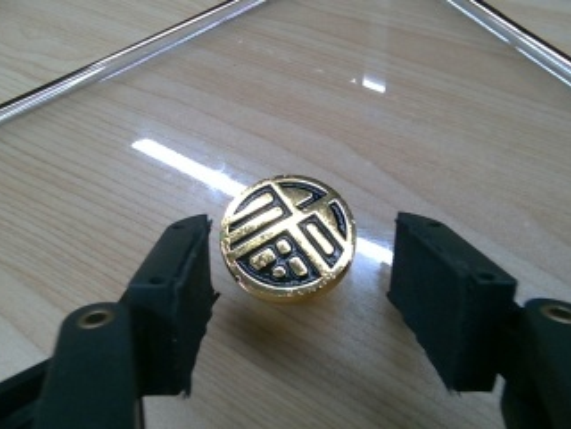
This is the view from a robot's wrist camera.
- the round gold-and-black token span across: 0.03 metres.
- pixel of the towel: No towel in this image.
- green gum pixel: Green gum not visible.
